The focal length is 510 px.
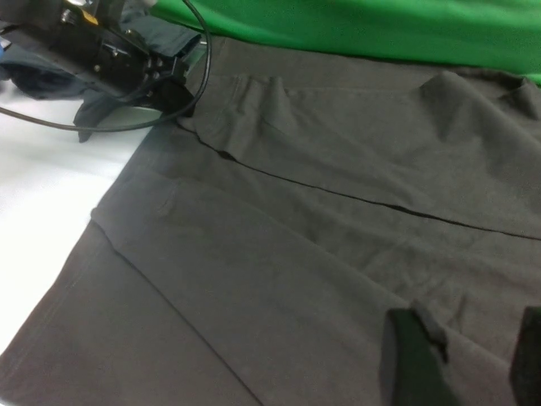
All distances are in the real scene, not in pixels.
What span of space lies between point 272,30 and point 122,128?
0.738 feet

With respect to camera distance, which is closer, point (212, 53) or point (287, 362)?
point (287, 362)

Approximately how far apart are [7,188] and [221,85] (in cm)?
27.3

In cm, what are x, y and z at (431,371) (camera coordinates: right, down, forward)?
(2.9, 3.0, 9.2)

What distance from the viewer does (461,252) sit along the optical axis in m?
0.467

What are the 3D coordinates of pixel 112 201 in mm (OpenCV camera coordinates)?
(-167, -2, 544)

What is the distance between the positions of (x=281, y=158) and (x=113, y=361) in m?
0.262

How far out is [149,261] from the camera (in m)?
0.495

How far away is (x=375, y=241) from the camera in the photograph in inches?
19.03

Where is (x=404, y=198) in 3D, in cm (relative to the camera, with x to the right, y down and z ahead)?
(13.1, -0.4, 50.4)

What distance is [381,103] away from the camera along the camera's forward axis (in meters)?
0.581

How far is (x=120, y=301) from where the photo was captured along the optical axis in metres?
0.475

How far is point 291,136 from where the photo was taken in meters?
0.565

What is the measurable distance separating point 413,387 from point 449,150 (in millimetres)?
480

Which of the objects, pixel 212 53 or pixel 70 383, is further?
pixel 212 53

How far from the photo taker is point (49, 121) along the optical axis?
2.069 ft

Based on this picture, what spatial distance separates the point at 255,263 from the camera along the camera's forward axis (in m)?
0.481

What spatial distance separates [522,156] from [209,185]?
1.038ft

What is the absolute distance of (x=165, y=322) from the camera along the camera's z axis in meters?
0.458

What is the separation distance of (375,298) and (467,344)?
81mm

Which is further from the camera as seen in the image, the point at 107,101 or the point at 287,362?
the point at 107,101
